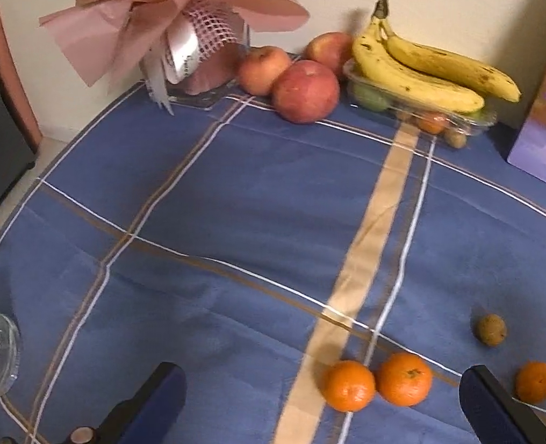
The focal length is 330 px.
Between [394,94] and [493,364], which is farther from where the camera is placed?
[394,94]

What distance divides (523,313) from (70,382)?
40.7 cm

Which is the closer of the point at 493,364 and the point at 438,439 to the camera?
the point at 438,439

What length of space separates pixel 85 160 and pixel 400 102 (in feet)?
1.284

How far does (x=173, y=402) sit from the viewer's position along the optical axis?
9.0cm

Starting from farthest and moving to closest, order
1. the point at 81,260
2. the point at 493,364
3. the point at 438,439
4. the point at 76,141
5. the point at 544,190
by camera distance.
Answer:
the point at 76,141, the point at 544,190, the point at 81,260, the point at 493,364, the point at 438,439

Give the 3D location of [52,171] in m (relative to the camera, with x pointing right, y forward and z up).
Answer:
(-0.296, 0.368, 0.077)

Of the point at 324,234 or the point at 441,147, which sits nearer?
the point at 324,234

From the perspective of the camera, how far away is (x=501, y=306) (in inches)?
9.21

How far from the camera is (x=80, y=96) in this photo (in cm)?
77.0

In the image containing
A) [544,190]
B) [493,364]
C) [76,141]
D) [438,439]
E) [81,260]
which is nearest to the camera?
[438,439]

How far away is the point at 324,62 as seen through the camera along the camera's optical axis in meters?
0.389

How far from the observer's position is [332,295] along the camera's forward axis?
0.250 metres

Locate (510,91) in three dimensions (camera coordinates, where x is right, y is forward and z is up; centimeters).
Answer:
(26.7, 29.3, 16.7)

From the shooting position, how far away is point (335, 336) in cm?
23.2

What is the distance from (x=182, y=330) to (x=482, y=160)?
1.241 feet

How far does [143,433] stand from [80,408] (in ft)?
0.668

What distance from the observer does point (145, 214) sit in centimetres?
31.2

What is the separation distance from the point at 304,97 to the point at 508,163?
10.65 inches

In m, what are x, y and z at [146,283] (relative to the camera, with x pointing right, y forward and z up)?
(-0.110, 0.267, -0.049)

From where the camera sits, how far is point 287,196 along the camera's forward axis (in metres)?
0.313

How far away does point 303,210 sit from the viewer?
0.991 ft

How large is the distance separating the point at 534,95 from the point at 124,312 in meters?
0.491
